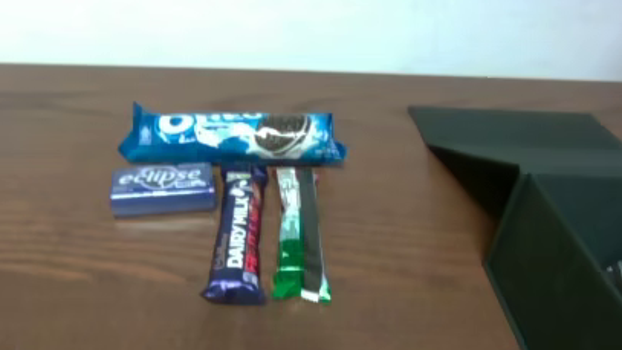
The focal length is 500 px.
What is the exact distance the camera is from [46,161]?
1.384 ft

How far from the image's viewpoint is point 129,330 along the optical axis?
0.284 metres

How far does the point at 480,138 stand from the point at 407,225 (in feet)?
0.570

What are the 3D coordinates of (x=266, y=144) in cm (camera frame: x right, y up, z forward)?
(-3.7, 2.5, 41.0)

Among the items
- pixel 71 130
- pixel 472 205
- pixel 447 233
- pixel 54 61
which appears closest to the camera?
pixel 447 233

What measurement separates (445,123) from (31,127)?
1.382 feet

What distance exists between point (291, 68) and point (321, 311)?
404 mm

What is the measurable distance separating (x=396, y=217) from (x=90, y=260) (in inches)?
9.12

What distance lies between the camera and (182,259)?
1.111 ft

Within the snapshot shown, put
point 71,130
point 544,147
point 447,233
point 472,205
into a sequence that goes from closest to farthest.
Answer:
point 447,233, point 472,205, point 71,130, point 544,147

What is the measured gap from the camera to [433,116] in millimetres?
549

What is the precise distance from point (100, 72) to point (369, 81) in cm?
32.4

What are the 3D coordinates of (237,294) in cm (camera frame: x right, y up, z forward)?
(-4.6, -7.4, 30.2)

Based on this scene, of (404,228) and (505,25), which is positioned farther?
(505,25)

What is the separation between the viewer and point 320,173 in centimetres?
44.1

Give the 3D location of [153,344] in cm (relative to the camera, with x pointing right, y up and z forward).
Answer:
(-9.2, -9.9, 27.8)

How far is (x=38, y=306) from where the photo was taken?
0.958 feet

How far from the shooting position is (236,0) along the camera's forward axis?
1.962ft

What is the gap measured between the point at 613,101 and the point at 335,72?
1.070ft

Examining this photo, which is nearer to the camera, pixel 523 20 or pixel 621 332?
pixel 621 332

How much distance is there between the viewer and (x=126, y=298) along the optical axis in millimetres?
304

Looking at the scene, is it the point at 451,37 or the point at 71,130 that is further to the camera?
the point at 451,37

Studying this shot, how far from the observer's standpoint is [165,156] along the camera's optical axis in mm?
404
